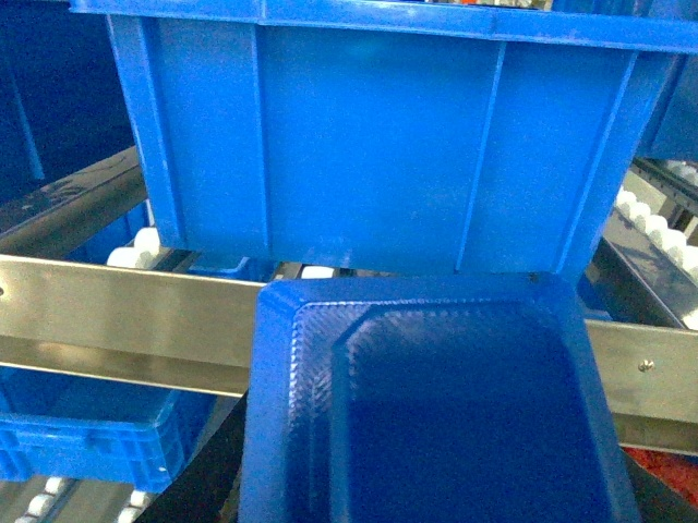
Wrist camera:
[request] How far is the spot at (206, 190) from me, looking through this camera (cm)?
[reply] 29.0 cm
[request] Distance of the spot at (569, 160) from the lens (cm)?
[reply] 25.5 cm
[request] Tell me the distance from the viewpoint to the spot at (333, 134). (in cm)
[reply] 25.9 cm
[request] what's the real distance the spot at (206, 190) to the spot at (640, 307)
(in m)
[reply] 0.301 m
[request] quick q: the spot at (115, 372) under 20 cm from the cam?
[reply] No
